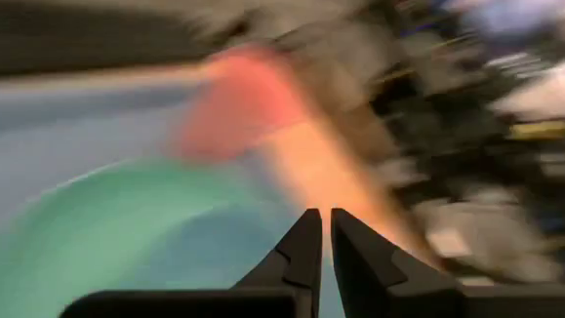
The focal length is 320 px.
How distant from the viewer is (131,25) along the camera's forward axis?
33.9 centimetres

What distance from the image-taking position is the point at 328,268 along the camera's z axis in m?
0.358

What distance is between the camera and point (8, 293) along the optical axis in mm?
168

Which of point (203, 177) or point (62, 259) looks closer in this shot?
point (62, 259)

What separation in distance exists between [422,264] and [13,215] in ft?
0.766

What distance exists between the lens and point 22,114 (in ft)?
0.728

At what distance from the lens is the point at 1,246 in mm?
179

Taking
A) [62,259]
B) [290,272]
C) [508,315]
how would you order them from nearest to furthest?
1. [508,315]
2. [290,272]
3. [62,259]

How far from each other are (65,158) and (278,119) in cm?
16.0

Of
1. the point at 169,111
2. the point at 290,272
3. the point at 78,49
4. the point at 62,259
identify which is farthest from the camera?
the point at 169,111

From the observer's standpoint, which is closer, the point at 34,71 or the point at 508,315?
the point at 508,315

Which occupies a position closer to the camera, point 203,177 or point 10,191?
point 10,191

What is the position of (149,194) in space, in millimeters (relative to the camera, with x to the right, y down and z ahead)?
(-107, 29, 258)

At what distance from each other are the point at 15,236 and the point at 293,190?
0.859 feet

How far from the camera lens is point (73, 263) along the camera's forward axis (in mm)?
197

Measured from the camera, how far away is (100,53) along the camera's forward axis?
11.36 inches

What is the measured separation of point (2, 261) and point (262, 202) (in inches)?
8.34

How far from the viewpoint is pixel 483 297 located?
34 millimetres

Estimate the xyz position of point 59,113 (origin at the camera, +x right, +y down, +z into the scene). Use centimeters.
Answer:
(-16.8, -3.4, 24.2)

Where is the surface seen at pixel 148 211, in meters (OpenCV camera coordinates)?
(-0.106, 0.041, 0.253)

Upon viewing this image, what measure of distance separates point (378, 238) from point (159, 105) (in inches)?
11.27

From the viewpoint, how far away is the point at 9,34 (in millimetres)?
242

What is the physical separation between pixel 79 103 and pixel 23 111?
3.7cm
